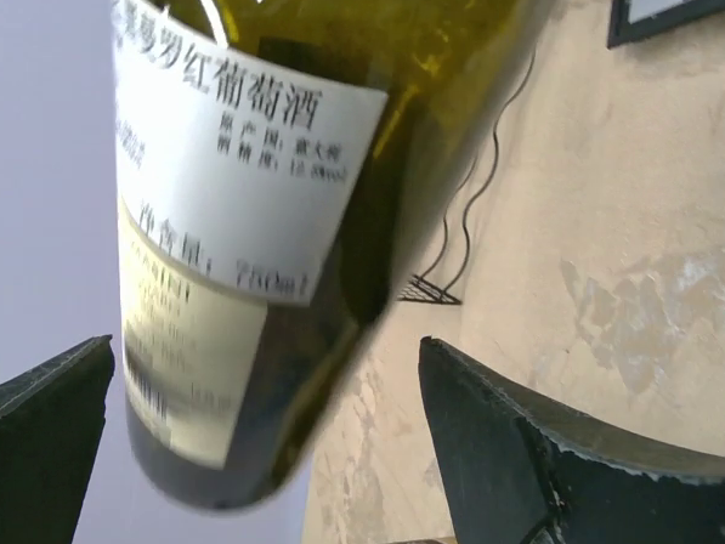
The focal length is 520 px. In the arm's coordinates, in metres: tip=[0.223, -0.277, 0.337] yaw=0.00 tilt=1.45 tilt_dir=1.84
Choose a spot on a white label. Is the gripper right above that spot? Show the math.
White label: pixel (244, 134)
Going straight down, the gripper lands: right of the image
Offset right in the image ≈ 0.076 m (as if seen from straight overhead; perspective puts the point's pixel left of the landing spot)
Offset up in the image ≈ 0.008 m
Image right, in the arm's axes = (cos(yaw), sin(yaw)) = (cos(0.00), sin(0.00)) = (1.000, 0.000)
Image up, in the arm's axes = (-sin(yaw), cos(yaw)) = (0.000, 1.000)
Move = offset right × image right + offset up × image up = 0.076 × (1.000, 0.000) + 0.008 × (0.000, 1.000) = (0.076, 0.008) m
Target = tip + move = (0.223, -0.277) + (0.076, 0.008) = (0.299, -0.269) m
Length of the move = √(0.076² + 0.008²) = 0.076 m
Lined up (within 0.02 m)? 0.076 ≥ 0.02, so no
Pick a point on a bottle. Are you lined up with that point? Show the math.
Bottle: pixel (316, 77)
Going straight down, the gripper lands: right of the image
Offset right in the image ≈ 0.089 m (as if seen from straight overhead; perspective puts the point's pixel left of the landing spot)
Offset up in the image ≈ 0.011 m
Image right, in the arm's axes = (cos(yaw), sin(yaw)) = (cos(0.00), sin(0.00)) = (1.000, 0.000)
Image up, in the arm's axes = (-sin(yaw), cos(yaw)) = (0.000, 1.000)
Move = offset right × image right + offset up × image up = 0.089 × (1.000, 0.000) + 0.011 × (0.000, 1.000) = (0.089, 0.011) m
Target = tip + move = (0.223, -0.277) + (0.089, 0.011) = (0.312, -0.266) m
Length of the move = √(0.089² + 0.011²) = 0.090 m
Lined up (within 0.02 m)? 0.090 ≥ 0.02, so no
